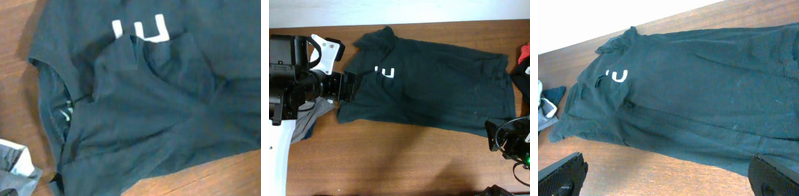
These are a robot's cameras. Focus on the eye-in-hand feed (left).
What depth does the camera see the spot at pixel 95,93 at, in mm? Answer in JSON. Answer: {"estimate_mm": 411}
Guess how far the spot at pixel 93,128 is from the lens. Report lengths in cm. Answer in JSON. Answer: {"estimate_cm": 41.4}
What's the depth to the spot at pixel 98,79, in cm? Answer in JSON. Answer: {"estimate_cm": 40.9}
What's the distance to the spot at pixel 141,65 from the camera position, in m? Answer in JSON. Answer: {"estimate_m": 0.426}
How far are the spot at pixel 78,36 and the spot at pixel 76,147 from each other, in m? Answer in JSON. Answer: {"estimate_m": 0.155}
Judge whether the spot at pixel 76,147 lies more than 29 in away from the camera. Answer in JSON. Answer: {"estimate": false}
